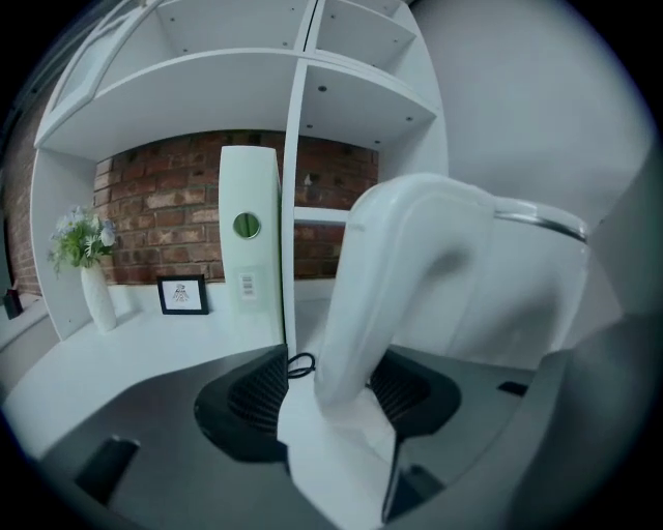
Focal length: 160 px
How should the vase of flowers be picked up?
Gently around its body, keeping it upright.
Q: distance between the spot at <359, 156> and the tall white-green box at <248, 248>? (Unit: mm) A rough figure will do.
534 millimetres.
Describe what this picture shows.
A gripper with black fingers is around a glossy white curved object, in front of a white shelving unit holding a vase of flowers, a small framed picture and a tall pale green box-like item.
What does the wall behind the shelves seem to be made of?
It seems to be made of reddish-brown bricks.
